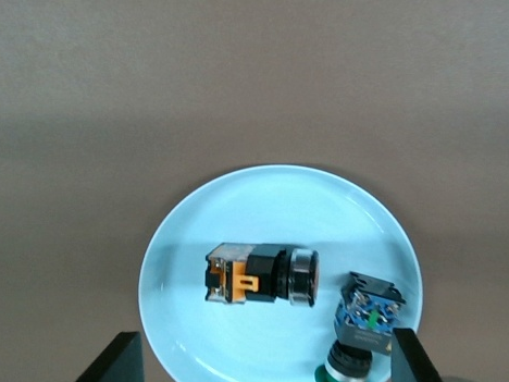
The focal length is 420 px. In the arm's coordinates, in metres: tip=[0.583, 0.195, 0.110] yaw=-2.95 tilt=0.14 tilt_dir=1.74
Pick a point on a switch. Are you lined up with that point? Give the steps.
Switch: pixel (260, 274)
Where the gripper would land: (280, 232)
Gap right in the picture: about -0.011 m
Gap up in the picture: about -0.013 m
Picture right, in the arm's axes = (cos(yaw), sin(yaw)) = (cos(-2.95), sin(-2.95)) = (-0.982, -0.190)
Picture up, in the arm's axes = (-sin(yaw), cos(yaw)) = (0.190, -0.982)
Move = gap right * picture right + gap up * picture up = -0.011 * (-0.982, -0.190) + (-0.013) * (0.190, -0.982) = (0.008, 0.015) m
Goal = tip + move = (0.583, 0.195) + (0.008, 0.015) = (0.591, 0.210) m
Distance to move = sqrt(0.008^2 + 0.015^2) = 0.017 m
Lined up (within 0.02 m)? 0.017 < 0.02, so yes
